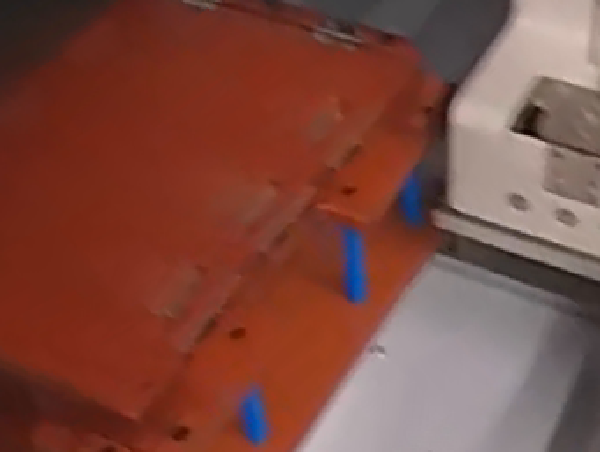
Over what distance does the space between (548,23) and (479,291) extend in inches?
7.41

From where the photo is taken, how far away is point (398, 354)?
0.659 m

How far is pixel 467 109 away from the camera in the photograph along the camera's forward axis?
55.3 cm

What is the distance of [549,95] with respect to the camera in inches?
21.80

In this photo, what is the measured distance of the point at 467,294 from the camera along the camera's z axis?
27.04 inches

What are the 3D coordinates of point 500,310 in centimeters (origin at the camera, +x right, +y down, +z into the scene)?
(11.8, 5.0, 67.8)

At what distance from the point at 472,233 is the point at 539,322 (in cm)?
9.8

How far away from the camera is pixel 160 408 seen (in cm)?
46.3

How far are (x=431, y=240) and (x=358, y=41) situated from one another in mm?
130

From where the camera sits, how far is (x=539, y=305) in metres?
0.678

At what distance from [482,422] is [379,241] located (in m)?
0.112

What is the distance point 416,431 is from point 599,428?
0.324 ft

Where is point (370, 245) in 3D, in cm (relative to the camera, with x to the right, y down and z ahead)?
(3.8, 1.0, 62.2)

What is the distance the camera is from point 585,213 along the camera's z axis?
54.5 centimetres

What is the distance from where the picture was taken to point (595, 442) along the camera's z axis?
610 mm

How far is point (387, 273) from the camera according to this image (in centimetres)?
63.5

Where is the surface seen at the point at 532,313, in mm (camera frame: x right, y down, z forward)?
(136, 52, 675)

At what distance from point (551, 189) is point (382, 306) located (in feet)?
0.436

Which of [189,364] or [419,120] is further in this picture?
[419,120]
